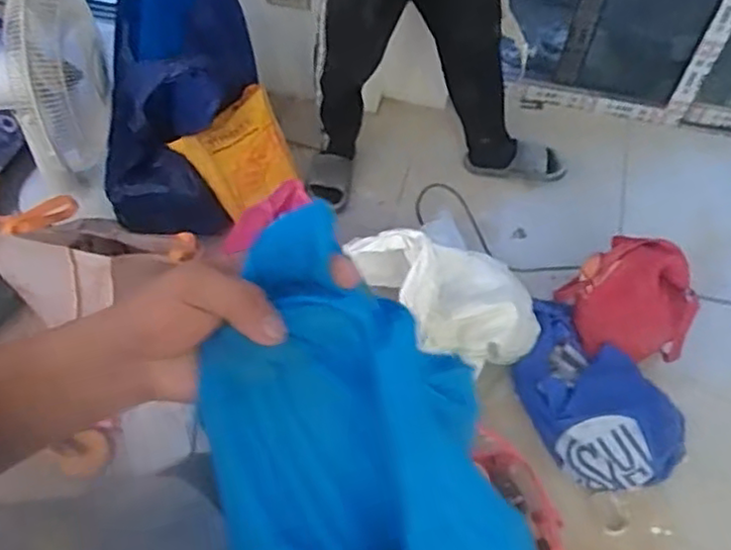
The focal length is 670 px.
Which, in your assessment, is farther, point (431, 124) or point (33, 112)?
point (431, 124)

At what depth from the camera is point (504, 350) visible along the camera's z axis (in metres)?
1.386

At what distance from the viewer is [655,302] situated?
1459 millimetres

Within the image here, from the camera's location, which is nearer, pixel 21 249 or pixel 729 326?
pixel 21 249

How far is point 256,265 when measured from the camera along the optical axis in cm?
38.8

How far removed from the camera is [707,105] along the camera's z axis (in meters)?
1.916

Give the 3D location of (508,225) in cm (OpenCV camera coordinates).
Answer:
(36.9, -12.6, 173.4)

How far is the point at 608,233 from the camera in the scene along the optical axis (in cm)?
166.2

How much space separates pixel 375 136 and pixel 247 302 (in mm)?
1587

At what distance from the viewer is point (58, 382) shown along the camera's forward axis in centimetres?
37.9

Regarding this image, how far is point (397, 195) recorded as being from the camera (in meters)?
1.781

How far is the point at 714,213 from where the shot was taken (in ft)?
5.588

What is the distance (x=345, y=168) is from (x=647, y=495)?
1050 mm

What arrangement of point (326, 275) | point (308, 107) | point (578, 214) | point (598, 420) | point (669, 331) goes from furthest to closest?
point (308, 107) > point (578, 214) > point (669, 331) > point (598, 420) > point (326, 275)

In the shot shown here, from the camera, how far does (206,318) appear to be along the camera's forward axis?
358 millimetres

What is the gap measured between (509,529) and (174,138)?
4.010ft

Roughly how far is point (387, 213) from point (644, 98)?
2.873 ft

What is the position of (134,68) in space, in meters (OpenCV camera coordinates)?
(-0.450, -0.403, 1.312)

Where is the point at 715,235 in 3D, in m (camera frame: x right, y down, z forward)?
(0.870, -0.099, 1.671)

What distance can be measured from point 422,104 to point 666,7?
2.235 ft

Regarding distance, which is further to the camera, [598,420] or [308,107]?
[308,107]

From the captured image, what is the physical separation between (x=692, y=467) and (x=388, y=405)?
121.5 cm

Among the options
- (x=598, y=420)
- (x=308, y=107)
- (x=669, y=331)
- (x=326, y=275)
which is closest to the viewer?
(x=326, y=275)
